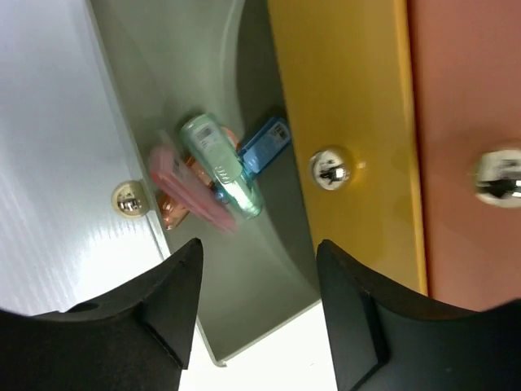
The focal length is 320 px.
Measured sideways from the fingers, the position of the round metal knob at <498, 173> is 73 mm right.
